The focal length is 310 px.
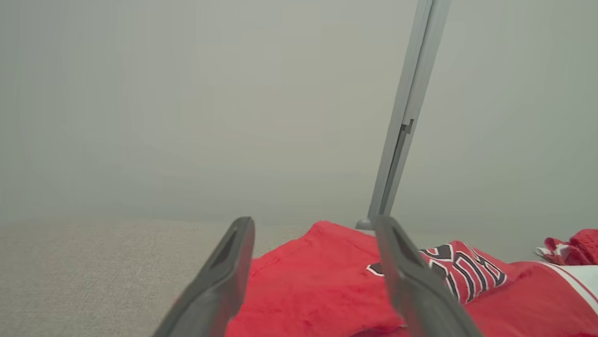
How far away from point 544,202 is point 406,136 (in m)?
0.488

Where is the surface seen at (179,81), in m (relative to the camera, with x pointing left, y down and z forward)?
(0.234, -0.168, 0.638)

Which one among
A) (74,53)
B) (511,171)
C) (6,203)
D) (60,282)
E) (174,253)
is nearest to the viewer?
(60,282)

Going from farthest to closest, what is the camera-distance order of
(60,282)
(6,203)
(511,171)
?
(511,171)
(6,203)
(60,282)

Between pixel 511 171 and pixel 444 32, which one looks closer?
pixel 444 32

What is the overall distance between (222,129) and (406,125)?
1.371 ft

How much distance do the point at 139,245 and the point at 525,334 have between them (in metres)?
0.431

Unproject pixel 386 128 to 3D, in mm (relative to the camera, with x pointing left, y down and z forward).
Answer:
(-203, -92, 708)

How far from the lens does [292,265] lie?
33.9cm

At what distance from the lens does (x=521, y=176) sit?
0.783 metres

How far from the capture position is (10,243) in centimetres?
36.1

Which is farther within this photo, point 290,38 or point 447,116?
point 447,116

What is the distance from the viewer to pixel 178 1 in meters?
0.594

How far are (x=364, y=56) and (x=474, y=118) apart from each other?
31.4cm

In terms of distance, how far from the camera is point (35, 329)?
0.782 feet

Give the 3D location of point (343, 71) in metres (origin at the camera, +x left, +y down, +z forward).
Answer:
(-0.093, -0.200, 0.661)

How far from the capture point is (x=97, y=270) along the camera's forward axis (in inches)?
12.36

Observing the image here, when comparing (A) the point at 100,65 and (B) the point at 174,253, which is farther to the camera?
(A) the point at 100,65

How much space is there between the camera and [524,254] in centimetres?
44.1

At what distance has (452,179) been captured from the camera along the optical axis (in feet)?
2.535

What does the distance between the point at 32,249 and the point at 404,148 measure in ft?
2.281

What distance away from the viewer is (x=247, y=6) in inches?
23.89

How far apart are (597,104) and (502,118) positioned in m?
0.272
